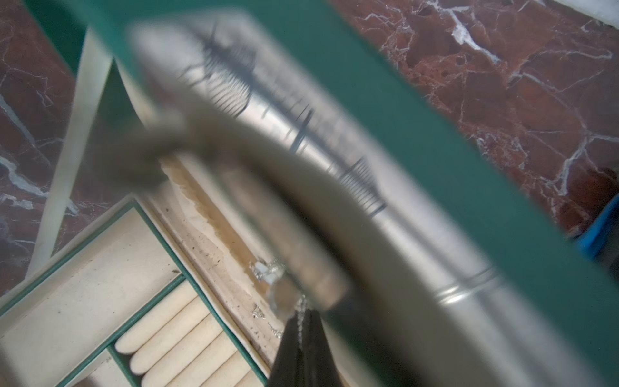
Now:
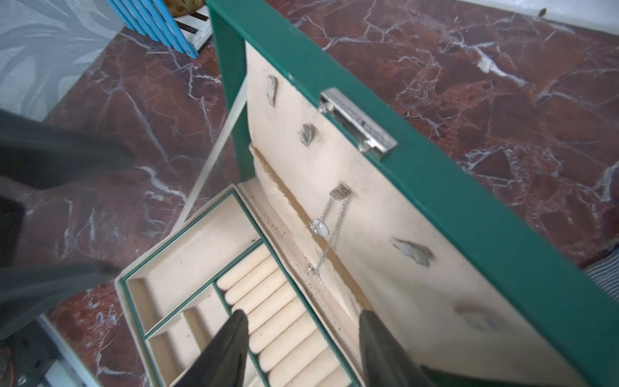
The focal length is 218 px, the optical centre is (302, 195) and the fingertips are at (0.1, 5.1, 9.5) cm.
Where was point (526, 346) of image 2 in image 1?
out of view
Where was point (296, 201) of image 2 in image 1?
[230, 229]
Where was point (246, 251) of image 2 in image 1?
[163, 293]
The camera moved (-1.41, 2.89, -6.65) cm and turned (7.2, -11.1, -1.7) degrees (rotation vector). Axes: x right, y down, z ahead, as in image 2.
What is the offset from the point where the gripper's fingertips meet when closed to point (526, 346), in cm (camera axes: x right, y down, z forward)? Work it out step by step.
In image 1: out of view, so can't triangulate
Depth by eye ~ 8.2 cm
Right of the camera ~ 8.5 cm
Down from the camera ~ 5.3 cm
From the fingertips = (right, down, depth) - fingertips = (8.5, 5.3, 8.2) - (0.1, 5.1, 9.5) = (8.4, 0.2, -1.3) cm
Between the fingers? no
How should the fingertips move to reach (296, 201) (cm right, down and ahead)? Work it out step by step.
In image 1: (230, 229)
Lens distortion: small
Without the rotation = (230, 229) rotated by (-7.2, 11.1, 1.7) degrees = (272, 254)
Shift in y = 254 - 201 = 53 px
Pixels from centre = 254 - 195 = 59 px
Depth = (focal length * move down - pixels from centre * move ahead) / shift = (218 * 2.89 - 59 * (-6.65)) / 53 = (630.02 - (-392.35)) / 53 = 1022.37 / 53 = 19.3 cm
Right of the camera = (x - centre x) * depth / focal length = (296 - 302) * 19.3 / 218 = -0.5 cm
Down from the camera = (y - centre y) * depth / focal length = (201 - 195) * 19.3 / 218 = 0.5 cm
From the fingertips = (right, down, depth) - fingertips = (-0.5, 0.5, 19.3) - (0.1, 5.1, 9.5) = (-0.6, -4.6, 9.8) cm
Between the fingers? no
